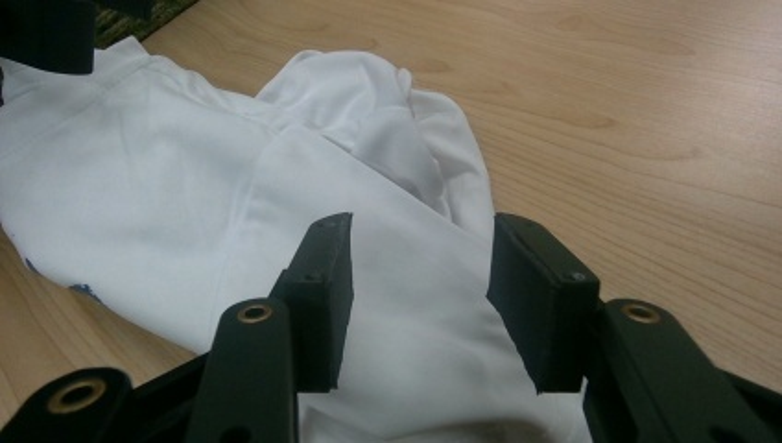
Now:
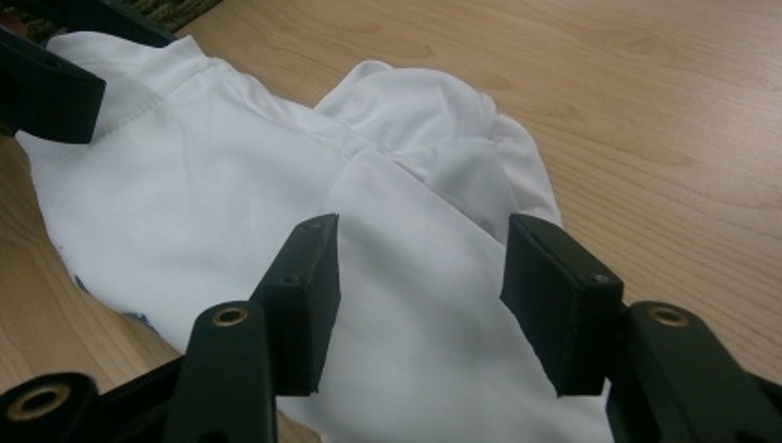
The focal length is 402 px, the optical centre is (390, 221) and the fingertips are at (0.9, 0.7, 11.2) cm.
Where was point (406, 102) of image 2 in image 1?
[333, 81]
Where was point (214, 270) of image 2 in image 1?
[153, 241]
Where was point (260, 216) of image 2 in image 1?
[195, 191]
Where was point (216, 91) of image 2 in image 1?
[156, 84]
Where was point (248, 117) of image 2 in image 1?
[185, 104]
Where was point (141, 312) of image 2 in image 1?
[84, 283]
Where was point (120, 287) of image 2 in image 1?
[67, 264]
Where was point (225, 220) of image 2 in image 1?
[159, 193]
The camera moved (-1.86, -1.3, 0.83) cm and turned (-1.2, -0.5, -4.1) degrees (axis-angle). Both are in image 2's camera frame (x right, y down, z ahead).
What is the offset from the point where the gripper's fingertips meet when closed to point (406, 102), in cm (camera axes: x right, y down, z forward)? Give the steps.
Same point in image 1: (333, 81)
Lens distortion: small
With the camera's turn undone = (333, 81) rotated by (1.2, 0.5, 4.1) degrees = (347, 68)
Disparity in x = 347 - 406 = -59 px
Pixels from centre = 347 - 390 = -43 px
Depth = (focal length * move right - pixels from centre * move ahead) / disparity = (402 * (-1.86) - (-43) * 0.83) / (-59) = (-747.72 - (-35.69)) / (-59) = -712.03 / (-59) = 12.1 cm
Right of the camera = (x - centre x) * depth / focal length = (406 - 390) * 12.1 / 402 = 0.5 cm
Down from the camera = (y - centre y) * depth / focal length = (102 - 221) * 12.1 / 402 = -3.6 cm
Offset = (right, down, depth) - fingertips = (0.5, -3.6, 12.1) - (0.9, 0.7, 11.2) = (-0.4, -4.3, 0.9) cm
Is that point where the fingertips would close? no
